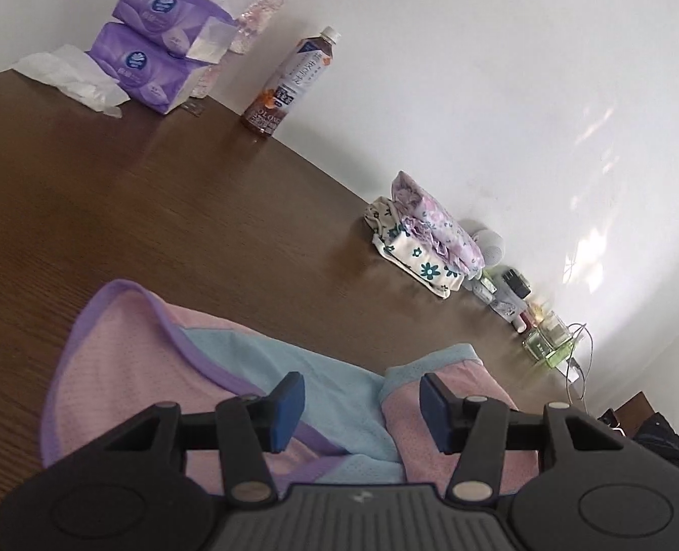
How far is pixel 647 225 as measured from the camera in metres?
0.852

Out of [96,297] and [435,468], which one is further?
[435,468]

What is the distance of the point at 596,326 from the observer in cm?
107.1

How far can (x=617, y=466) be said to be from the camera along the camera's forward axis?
53 millimetres

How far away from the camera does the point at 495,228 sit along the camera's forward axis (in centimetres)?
81.6

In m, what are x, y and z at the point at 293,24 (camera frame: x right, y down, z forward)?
(-0.084, -0.428, 0.535)

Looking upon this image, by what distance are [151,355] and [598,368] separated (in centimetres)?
157.8

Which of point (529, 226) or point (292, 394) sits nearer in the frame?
point (292, 394)

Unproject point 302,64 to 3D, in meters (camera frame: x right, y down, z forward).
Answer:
(-0.062, -0.330, 0.523)

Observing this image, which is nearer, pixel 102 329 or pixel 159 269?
pixel 102 329

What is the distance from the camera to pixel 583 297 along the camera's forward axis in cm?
98.3

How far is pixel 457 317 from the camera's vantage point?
1.951 feet

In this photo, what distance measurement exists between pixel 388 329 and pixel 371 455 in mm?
182

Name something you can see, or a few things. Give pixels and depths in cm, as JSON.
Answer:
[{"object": "dark wooden table", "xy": [111, 190], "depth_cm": 24.4}]

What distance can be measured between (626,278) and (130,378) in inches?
51.50

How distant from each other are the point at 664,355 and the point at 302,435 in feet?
6.279

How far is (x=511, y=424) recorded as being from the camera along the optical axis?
8.4 centimetres

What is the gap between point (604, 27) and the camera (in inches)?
20.98
